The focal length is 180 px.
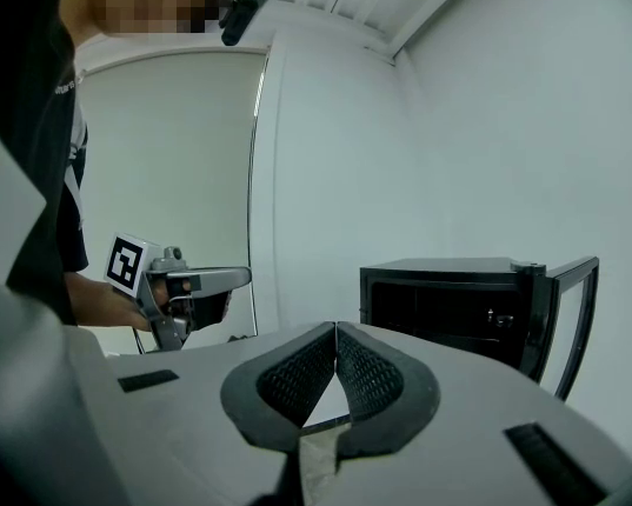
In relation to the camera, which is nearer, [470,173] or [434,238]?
[470,173]

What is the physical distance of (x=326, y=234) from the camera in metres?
0.91

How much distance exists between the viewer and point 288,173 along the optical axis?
32.91 inches

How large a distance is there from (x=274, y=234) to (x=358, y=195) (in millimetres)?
513

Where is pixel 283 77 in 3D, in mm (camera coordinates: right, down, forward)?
(-235, -1068, 800)

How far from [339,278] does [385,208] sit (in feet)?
1.68

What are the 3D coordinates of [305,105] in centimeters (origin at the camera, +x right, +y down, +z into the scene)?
(-8.2, -86.1, 85.0)

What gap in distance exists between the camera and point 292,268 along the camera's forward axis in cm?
86.2

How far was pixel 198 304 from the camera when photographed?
9.06 inches

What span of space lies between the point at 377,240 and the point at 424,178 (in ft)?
1.93

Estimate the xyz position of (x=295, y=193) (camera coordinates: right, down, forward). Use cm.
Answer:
(-10.2, -29.2, 85.0)

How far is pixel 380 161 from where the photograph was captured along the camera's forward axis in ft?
3.30

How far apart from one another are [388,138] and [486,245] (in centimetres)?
93.3

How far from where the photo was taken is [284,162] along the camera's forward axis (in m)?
0.83

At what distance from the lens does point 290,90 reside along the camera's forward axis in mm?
819

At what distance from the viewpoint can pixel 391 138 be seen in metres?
1.03

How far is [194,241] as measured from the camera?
2.988 feet

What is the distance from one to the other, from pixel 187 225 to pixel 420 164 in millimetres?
1535

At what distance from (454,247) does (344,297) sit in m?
0.74
